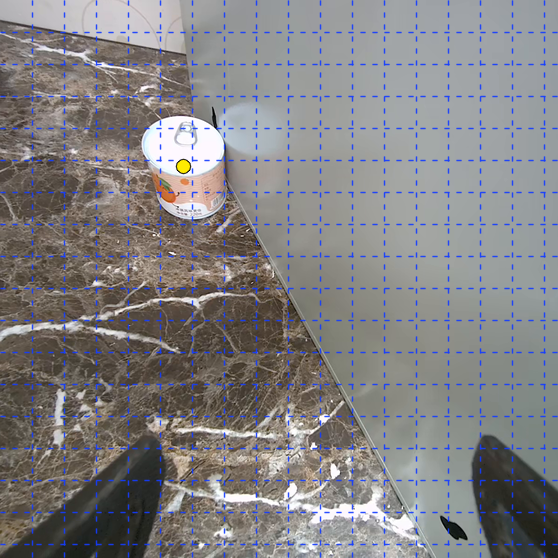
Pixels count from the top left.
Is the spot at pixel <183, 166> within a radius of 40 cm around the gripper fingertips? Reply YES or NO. YES
